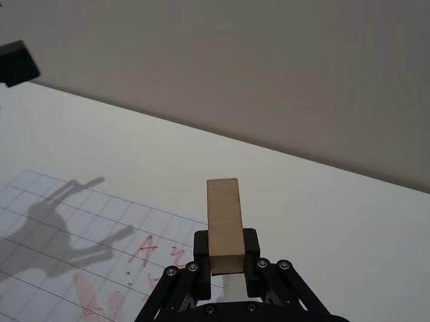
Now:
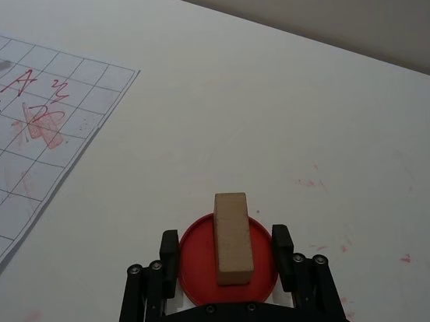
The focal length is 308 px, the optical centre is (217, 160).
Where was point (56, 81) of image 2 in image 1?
[174, 248]
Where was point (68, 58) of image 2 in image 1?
[182, 222]
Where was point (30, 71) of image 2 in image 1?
[151, 237]
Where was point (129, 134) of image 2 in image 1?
hidden
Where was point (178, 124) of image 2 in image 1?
hidden
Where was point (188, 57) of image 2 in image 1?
[291, 216]
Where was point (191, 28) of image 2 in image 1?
[288, 182]
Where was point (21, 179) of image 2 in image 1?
out of view
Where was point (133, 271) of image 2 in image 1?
on the gripper
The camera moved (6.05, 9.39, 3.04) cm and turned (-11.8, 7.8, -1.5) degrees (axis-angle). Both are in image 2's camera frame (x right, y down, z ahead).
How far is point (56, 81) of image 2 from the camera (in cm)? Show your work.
Same point in image 1: (174, 248)
Lens distortion: small
With the camera's turn undone = (174, 248) rotated by (11.8, -7.8, 1.5) degrees = (131, 182)
Parallax in y = 182 - 81 = 101 px
Pixels from centre = 182 - 160 = 22 px
Depth = (focal length × move down - pixels from centre × move ahead) / parallax = (308 × 9.39 - 22 × 3.04) / 101 = (2892.12 - 66.88) / 101 = 2825.24 / 101 = 28.0 cm
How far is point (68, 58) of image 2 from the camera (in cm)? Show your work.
Same point in image 1: (182, 222)
Lens distortion: small
With the camera's turn undone = (182, 222) rotated by (11.8, -7.8, 1.5) degrees = (139, 157)
Parallax in y = 157 - 58 = 99 px
Pixels from centre = 157 - 160 = -3 px
Depth = (focal length × move down - pixels from centre × move ahead) / parallax = (308 × 9.39 - (-3) × 3.04) / 99 = (2892.12 - (-9.12)) / 99 = 2901.24 / 99 = 29.3 cm
